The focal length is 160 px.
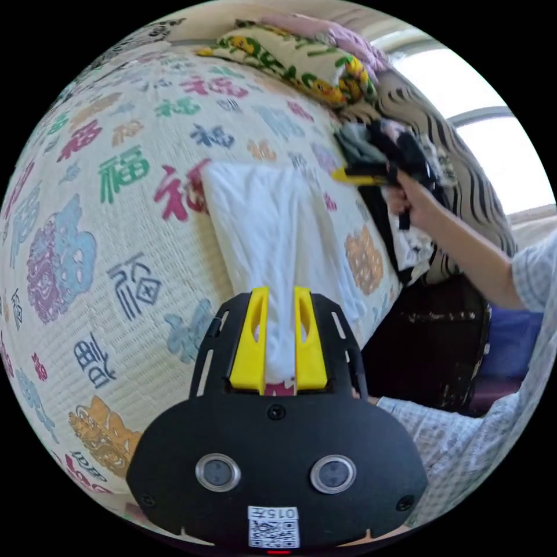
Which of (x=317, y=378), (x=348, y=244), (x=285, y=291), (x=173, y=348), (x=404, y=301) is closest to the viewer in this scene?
(x=317, y=378)

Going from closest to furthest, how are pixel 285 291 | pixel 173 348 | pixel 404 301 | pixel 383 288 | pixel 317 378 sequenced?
pixel 317 378 → pixel 173 348 → pixel 285 291 → pixel 383 288 → pixel 404 301

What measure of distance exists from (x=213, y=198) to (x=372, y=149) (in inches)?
19.72

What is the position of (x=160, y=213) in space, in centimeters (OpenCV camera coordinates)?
(-14.2, -8.3, 15.1)

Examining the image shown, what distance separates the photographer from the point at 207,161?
182 millimetres

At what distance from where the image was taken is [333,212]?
0.30 meters

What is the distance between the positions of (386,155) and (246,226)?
518mm

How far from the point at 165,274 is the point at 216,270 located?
59 mm

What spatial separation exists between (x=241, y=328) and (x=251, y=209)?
0.15 m

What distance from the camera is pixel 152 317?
0.459 feet

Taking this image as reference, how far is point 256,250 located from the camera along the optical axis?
0.595 feet

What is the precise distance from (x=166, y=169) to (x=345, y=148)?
0.52 m

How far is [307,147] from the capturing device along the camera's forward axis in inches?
11.80

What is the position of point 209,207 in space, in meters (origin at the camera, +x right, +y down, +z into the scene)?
(-0.084, -0.091, 0.171)

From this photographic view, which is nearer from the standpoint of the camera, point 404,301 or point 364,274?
point 364,274

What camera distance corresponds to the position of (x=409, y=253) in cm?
39.9

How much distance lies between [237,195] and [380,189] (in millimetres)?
452

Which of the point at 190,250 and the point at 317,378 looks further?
the point at 190,250

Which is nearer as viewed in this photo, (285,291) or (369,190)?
(285,291)

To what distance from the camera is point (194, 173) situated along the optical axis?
6.80 inches

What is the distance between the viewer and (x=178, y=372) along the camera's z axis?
0.14 metres

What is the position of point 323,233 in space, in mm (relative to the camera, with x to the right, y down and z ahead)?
(72, -85, 259)

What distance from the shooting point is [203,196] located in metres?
0.18
